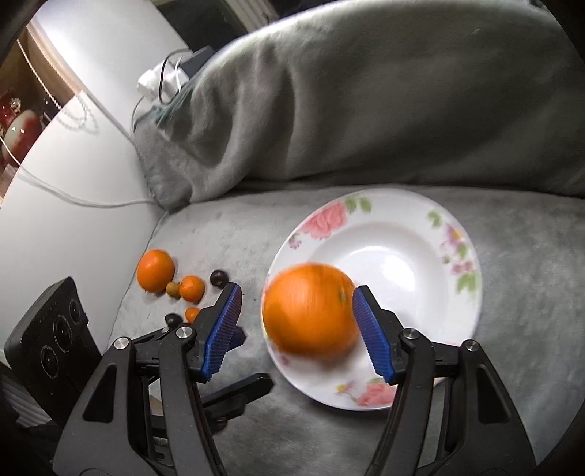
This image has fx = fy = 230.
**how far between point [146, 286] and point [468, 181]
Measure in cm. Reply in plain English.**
A straight line from point [146, 286] to point [468, 181] would be 45.9 cm long.

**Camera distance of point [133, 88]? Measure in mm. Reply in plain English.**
Point [133, 88] sits 346 mm from the camera.

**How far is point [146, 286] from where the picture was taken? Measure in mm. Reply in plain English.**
The camera sees point [146, 286] at a depth of 299 mm.

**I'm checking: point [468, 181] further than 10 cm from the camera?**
Yes.

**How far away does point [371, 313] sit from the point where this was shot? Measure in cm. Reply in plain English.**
The distance from the camera to point [371, 313] is 8.5 cm.

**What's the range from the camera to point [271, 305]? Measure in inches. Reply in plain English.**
From the lens, point [271, 305] is about 5.6 in away.

